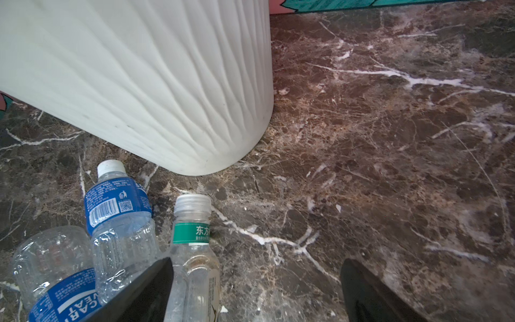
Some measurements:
> Is the white-capped bottle at pixel x=194, y=220 beyond where the jaws end up after a 50 mm advance along their pointing direction? Write 1 for yes and 0 for no.
1
> The blue-labelled bottle at pixel x=120, y=225, left of the hand or right of it?
Left
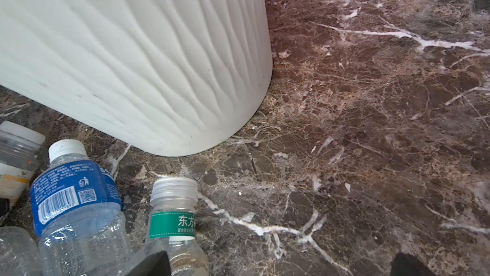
> Is the white-capped bottle at pixel x=76, y=199 beyond where the jaws end up after a 42 mm advance along their pointing direction? Write 1 for yes and 0 for no.
1
> The white-capped bottle at pixel x=76, y=199, left of the hand or right of it?
Left
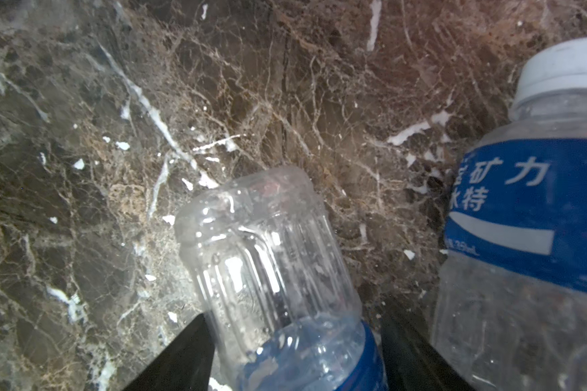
> The blue-labelled bottle at pixel x=529, y=317, left of the hand or right of it?
Right
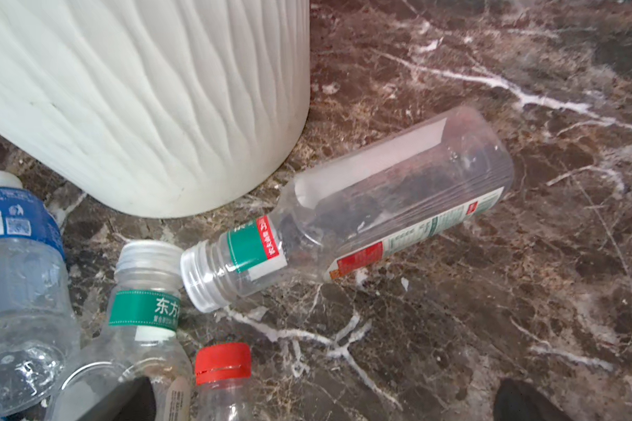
> The long bottle at pixel x=386, y=196, left of the hand or right of it?
Right
